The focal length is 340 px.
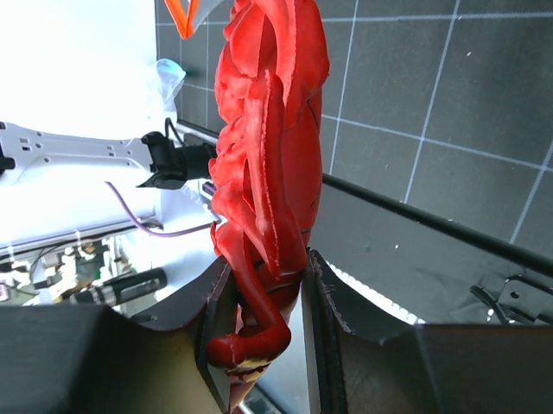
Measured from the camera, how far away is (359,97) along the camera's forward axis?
383mm

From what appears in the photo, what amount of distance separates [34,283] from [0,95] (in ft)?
1.336

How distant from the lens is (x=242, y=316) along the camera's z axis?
12.0 cm

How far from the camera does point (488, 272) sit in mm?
315

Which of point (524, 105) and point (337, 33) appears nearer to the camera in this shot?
point (524, 105)

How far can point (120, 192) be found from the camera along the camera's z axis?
34.38 inches

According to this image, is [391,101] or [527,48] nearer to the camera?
[527,48]

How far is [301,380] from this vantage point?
57.9 cm

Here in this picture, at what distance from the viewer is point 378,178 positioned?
0.387m

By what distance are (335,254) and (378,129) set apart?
0.571 ft

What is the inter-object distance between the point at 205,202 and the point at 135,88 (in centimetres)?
30.8

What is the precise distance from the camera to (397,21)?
0.332 metres

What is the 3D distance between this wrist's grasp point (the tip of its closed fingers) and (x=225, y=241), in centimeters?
3.4

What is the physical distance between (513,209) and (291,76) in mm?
280

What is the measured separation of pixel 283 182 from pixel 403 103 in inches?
11.38

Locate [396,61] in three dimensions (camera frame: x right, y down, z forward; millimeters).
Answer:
(120, -148, 341)

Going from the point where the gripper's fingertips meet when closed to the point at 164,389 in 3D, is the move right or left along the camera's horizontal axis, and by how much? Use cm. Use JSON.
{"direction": "left", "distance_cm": 1.7}

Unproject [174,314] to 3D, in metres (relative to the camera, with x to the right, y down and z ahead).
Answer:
(-0.020, 0.021, 0.066)

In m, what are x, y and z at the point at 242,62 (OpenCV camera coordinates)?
(-0.013, -0.054, 0.125)

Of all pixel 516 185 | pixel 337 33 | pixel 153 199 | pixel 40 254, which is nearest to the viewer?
pixel 516 185

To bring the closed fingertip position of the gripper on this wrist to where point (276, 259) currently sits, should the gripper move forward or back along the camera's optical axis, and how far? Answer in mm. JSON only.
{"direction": "back", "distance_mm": 40}

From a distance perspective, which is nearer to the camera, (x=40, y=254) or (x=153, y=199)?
(x=40, y=254)

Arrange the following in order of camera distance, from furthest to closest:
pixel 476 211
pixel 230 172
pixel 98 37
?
pixel 98 37, pixel 476 211, pixel 230 172

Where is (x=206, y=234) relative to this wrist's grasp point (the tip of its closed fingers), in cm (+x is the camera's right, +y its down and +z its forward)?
(-15.1, 4.2, 58.8)

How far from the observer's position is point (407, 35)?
0.327 meters

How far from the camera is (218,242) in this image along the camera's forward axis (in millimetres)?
124

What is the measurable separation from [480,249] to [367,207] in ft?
0.420
